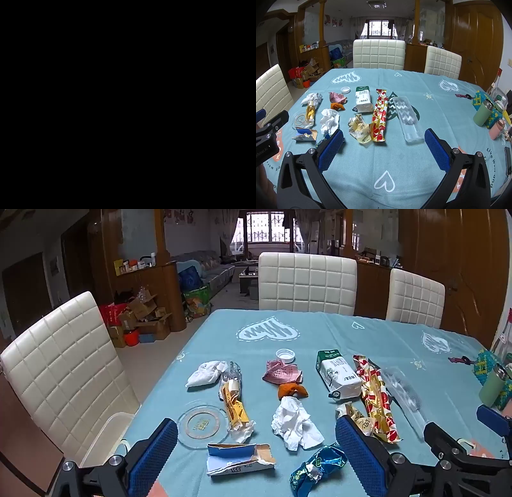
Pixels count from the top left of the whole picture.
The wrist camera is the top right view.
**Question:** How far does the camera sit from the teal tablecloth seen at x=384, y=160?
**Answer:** Depth: 19.3 cm.

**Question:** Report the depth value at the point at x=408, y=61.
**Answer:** Close to 176.7 cm.

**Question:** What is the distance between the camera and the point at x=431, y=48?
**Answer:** Around 63.8 cm.

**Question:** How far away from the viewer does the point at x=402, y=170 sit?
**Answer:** The depth is 17.6 cm.

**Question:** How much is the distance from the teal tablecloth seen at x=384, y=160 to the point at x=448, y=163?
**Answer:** Somewhere around 16.7 cm.

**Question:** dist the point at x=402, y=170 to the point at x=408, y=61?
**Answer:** I'd say 190.6 cm.

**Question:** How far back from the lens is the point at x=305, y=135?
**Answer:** Depth: 18.8 cm.

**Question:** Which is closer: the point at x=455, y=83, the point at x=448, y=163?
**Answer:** The point at x=448, y=163 is the nearer one.

